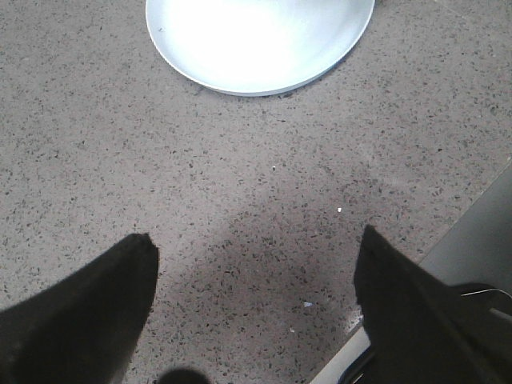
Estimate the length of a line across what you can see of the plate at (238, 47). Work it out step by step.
True size ≈ 15.0 cm
Opposite edges: (157, 48), (350, 48)
Apparent size = 350 - 157 = 193 px
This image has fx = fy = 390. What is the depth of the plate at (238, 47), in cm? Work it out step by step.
Depth = focal length * true size / apparent size = 390 * 15.0 / 193 = 30.3 cm
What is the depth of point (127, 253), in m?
0.096
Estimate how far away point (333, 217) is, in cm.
26.5
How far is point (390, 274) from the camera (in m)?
0.095
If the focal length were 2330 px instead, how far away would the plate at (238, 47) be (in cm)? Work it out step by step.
Depth = focal length * true size / apparent size = 2330 * 15.0 / 193 = 181.1 cm
